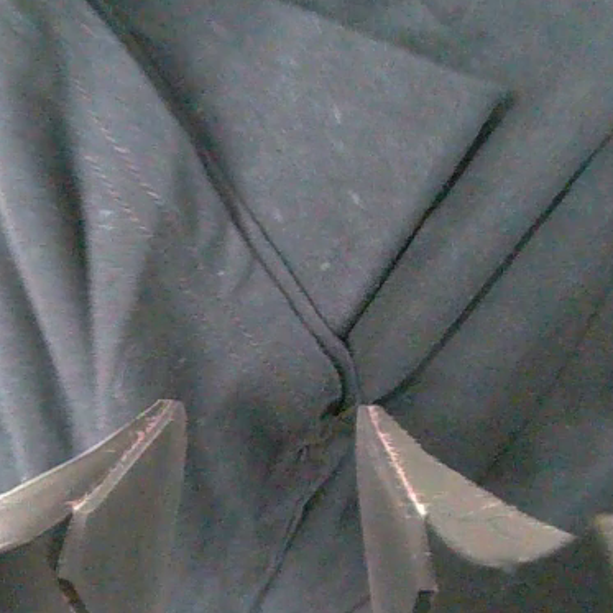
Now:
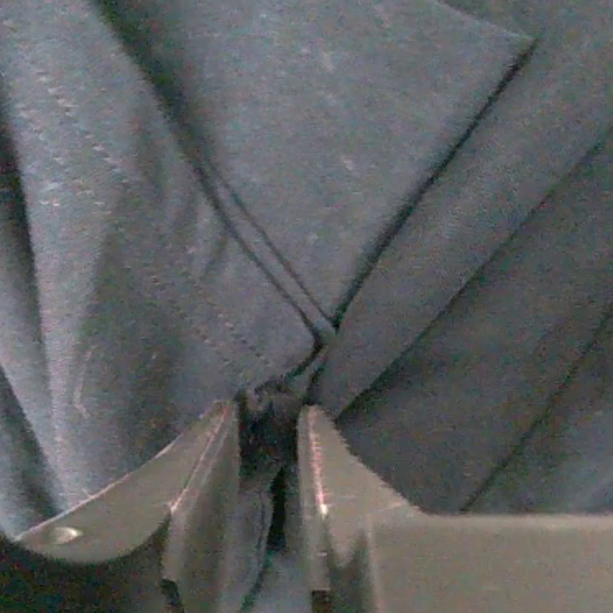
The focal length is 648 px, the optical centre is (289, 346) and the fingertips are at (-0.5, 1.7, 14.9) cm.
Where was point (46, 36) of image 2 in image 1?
[109, 99]
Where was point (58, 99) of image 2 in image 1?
[115, 146]
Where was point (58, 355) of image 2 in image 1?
[103, 353]
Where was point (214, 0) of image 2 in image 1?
[242, 68]
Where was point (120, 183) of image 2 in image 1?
[161, 212]
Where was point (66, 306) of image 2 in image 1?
[112, 311]
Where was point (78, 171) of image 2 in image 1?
[127, 202]
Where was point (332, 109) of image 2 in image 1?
[341, 153]
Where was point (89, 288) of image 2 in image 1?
[132, 297]
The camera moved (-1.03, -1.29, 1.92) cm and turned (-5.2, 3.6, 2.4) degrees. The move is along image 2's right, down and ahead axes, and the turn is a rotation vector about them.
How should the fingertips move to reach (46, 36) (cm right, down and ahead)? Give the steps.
In image 1: (109, 99)
Lens distortion: small
With the camera's turn undone = (109, 99) rotated by (5.2, -3.6, -2.4) degrees = (44, 32)
Parallax in y = 32 - 36 = -4 px, too small to triangulate
Estimated depth ≈ 12.9 cm
Right of the camera = (x - centre x) × depth / focal length = (46 - 289) × 12.9 / 648 = -4.8 cm
Down from the camera = (y - centre y) × depth / focal length = (36 - 346) × 12.9 / 648 = -6.2 cm
From the fingertips = (right, down, depth) - fingertips = (-4.8, -6.2, 12.9) - (-0.5, 1.7, 14.9) = (-4.3, -7.9, -2.0) cm
Would the fingertips close on that exact spot? no
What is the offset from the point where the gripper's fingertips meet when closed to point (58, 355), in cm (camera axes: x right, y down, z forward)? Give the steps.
In image 1: (103, 353)
Lens distortion: small
With the camera's turn undone = (103, 353) rotated by (5.2, -3.6, -2.4) degrees = (57, 302)
Parallax in y = 302 - 355 = -53 px
Pixels from centre = 302 - 346 = -44 px
Depth = (focal length × move down - pixels from centre × move ahead) / parallax = (648 × (-1.29) - (-44) × 1.92) / (-53) = (-835.92 - (-84.48)) / (-53) = -751.44 / (-53) = 14.2 cm
Right of the camera = (x - centre x) × depth / focal length = (58 - 289) × 14.2 / 648 = -5.1 cm
Down from the camera = (y - centre y) × depth / focal length = (355 - 346) × 14.2 / 648 = 0.2 cm
From the fingertips = (right, down, depth) - fingertips = (-5.1, 0.2, 14.2) - (-0.5, 1.7, 14.9) = (-4.6, -1.5, -0.7) cm
Would the fingertips close on that exact spot? maybe
